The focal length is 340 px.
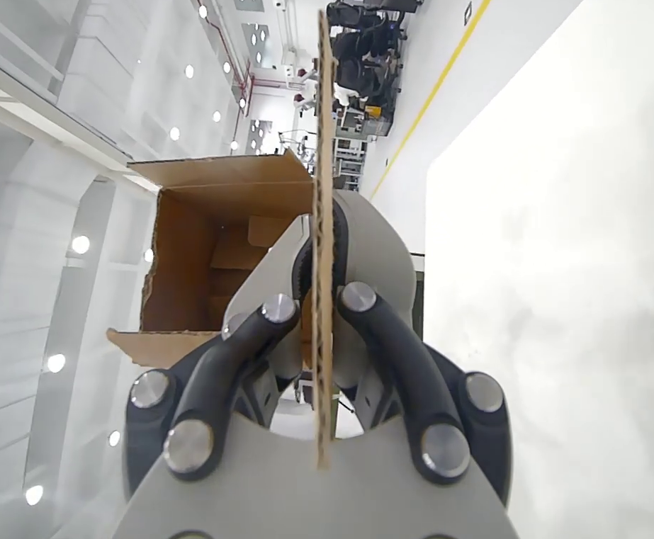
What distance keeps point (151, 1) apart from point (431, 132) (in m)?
4.29

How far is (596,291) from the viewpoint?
0.27 m

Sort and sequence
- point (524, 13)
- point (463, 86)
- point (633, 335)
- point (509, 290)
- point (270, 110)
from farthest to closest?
point (270, 110)
point (463, 86)
point (524, 13)
point (509, 290)
point (633, 335)

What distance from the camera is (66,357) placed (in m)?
3.98

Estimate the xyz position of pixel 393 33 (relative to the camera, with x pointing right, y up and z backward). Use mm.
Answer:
(687, 2451, -3092)

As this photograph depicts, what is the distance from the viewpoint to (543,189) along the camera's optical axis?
1.097 feet

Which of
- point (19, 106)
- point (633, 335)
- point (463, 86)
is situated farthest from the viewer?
point (19, 106)

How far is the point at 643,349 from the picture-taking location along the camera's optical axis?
225 mm

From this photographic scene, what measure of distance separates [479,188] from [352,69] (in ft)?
10.26

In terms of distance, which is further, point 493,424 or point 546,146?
point 546,146

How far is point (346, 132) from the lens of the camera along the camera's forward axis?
3.68m

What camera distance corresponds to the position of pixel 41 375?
3.88 m

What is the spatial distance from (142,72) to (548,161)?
5.17m

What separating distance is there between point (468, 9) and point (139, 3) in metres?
4.22

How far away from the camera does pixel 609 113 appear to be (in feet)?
0.80

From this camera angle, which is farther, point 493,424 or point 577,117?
point 577,117

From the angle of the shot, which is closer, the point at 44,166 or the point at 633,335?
the point at 633,335

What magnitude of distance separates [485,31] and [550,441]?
2087mm

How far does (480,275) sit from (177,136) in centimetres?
559.2

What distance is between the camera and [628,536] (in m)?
0.23

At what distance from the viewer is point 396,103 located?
130.74 inches

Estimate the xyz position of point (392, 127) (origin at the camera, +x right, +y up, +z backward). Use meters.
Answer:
(0.701, 1.532, -3.413)

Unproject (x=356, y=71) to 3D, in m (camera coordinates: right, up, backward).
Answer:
(0.282, 1.944, -3.005)
